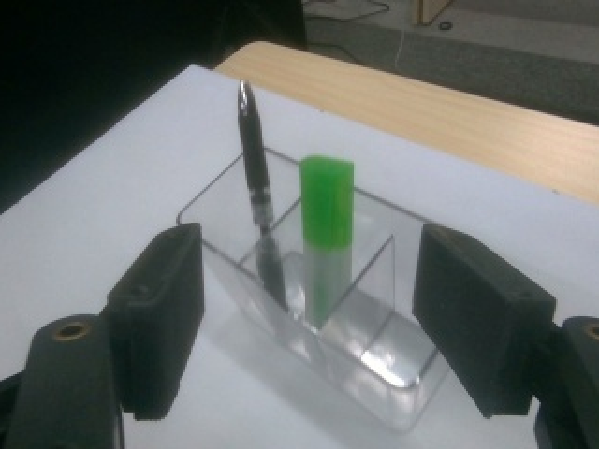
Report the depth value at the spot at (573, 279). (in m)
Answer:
Maybe 0.250 metres.
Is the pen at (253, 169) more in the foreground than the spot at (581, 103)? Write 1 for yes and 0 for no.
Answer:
1
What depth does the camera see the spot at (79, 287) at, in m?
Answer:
I'd estimate 0.310 metres.
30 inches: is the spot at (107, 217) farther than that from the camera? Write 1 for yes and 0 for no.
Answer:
0
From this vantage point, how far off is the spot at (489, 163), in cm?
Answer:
Estimated at 34.0 centimetres.
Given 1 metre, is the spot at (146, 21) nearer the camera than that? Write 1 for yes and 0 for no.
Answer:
1
